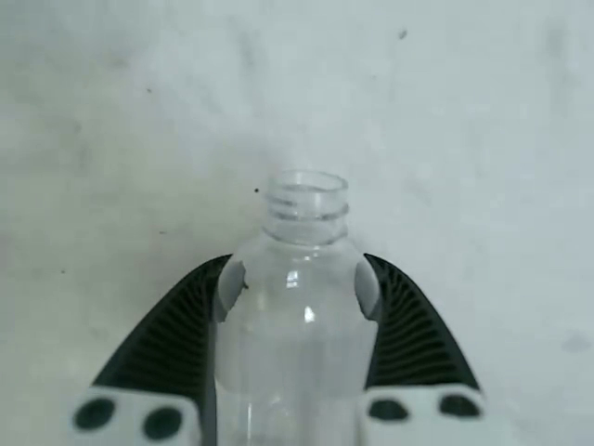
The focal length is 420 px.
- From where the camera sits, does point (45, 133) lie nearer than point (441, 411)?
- No
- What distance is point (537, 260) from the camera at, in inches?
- 5.6 inches, roughly.
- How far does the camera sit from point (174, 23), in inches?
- Close to 4.9 inches.
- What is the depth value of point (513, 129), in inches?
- That's 5.1 inches.
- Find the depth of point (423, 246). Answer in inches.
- Roughly 5.6 inches.
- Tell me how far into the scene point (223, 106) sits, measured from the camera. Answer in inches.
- The camera is 5.1 inches from point (223, 106).
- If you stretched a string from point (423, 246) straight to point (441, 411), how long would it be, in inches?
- Estimated: 2.8 inches.
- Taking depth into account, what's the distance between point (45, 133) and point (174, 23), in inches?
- Straight line: 2.1 inches.
